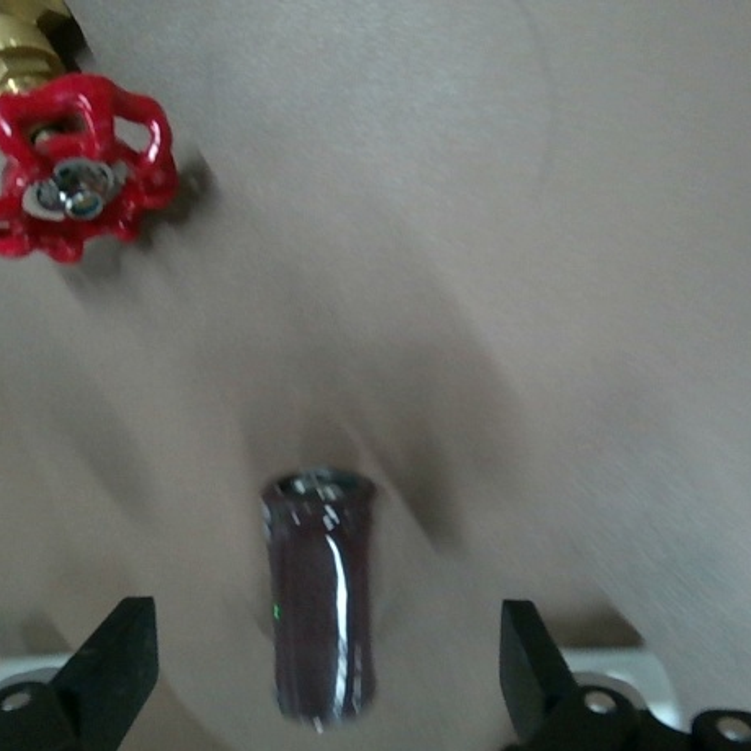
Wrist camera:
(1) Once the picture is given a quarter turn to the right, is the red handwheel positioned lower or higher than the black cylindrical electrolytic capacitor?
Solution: higher
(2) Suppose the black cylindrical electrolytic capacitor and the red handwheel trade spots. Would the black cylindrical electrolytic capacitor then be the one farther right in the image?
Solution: no
